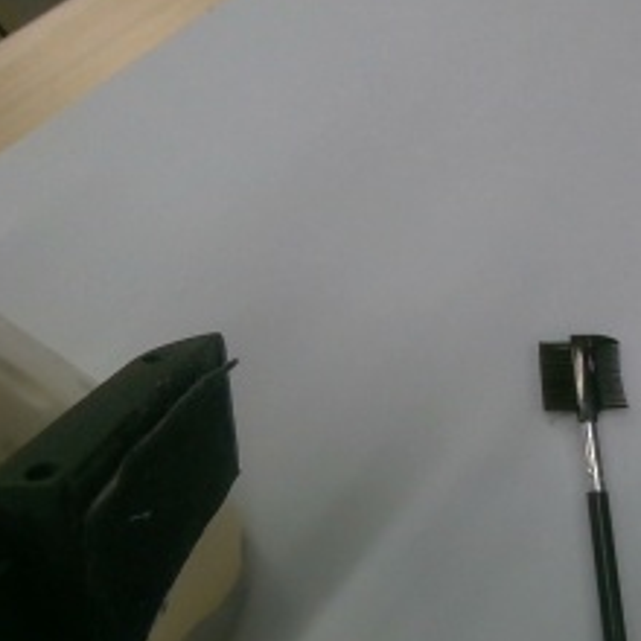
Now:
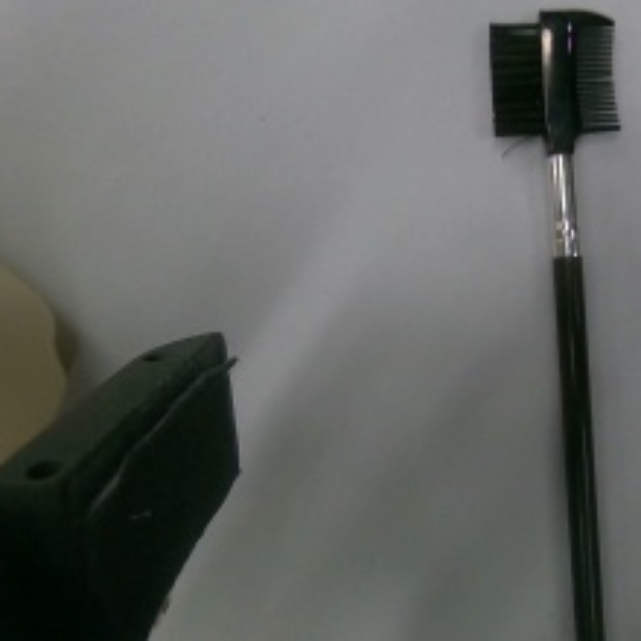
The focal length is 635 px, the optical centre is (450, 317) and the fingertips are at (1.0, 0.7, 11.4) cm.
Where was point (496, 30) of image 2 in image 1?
[543, 346]
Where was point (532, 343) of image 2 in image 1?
[573, 551]
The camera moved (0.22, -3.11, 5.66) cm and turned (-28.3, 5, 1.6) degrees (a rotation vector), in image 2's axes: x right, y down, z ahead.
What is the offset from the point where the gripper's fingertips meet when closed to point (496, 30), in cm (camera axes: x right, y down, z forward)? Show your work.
Match in image 1: (543, 346)
Lens distortion: small
With the camera's turn undone = (543, 346) rotated by (28.3, -5, -1.6) degrees = (489, 11)
Shift in y = 11 - 30 = -19 px
Pixels from centre = 11 - 317 = -306 px
Depth = (focal length * move down - pixels from centre * move ahead) / shift = (635 * (-3.11) - (-306) * 5.66) / (-19) = (-1974.85 - (-1731.96)) / (-19) = -242.89 / (-19) = 12.8 cm
Right of the camera = (x - centre x) * depth / focal length = (496 - 450) * 12.8 / 635 = 0.9 cm
Down from the camera = (y - centre y) * depth / focal length = (30 - 317) * 12.8 / 635 = -5.8 cm
Offset = (right, down, depth) - fingertips = (0.9, -5.8, 12.8) - (1.0, 0.7, 11.4) = (-0.1, -6.5, 1.4) cm
Would closing now pinch that exact spot? no
